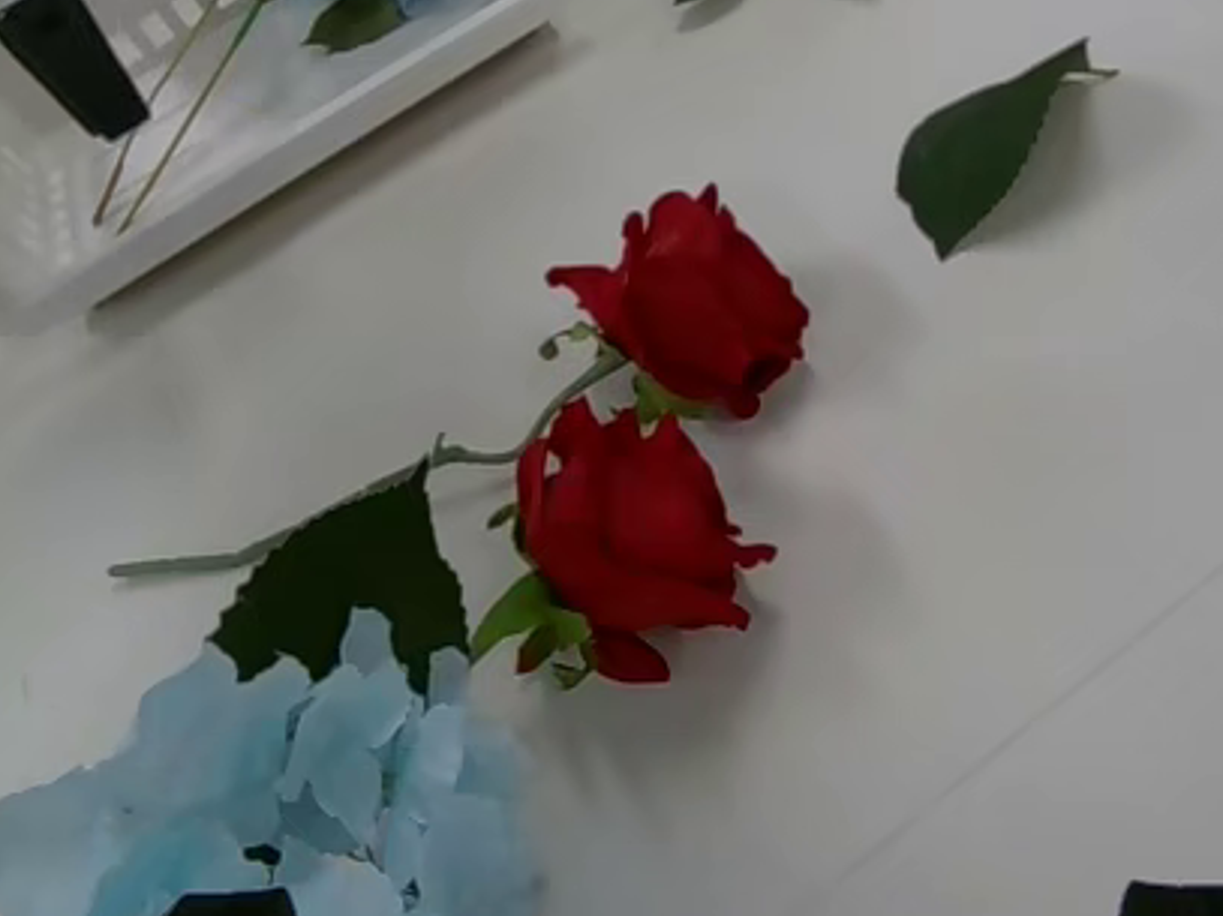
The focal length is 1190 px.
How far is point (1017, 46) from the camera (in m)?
0.512
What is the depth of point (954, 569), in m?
0.362
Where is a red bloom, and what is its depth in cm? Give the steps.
Location: (692, 298)
Edges: (626, 226), (759, 393)
Apparent size = sqrt((759 - 626)^2 + (393 - 226)^2) = 213 px
Actual size ≈ 7.7 cm
Distance = focal length * actual size / apparent size = 1190 * 7.7 / 213 = 43.0 cm
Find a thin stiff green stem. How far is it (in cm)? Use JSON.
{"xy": [220, 560], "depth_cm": 47.4}
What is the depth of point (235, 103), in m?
0.721
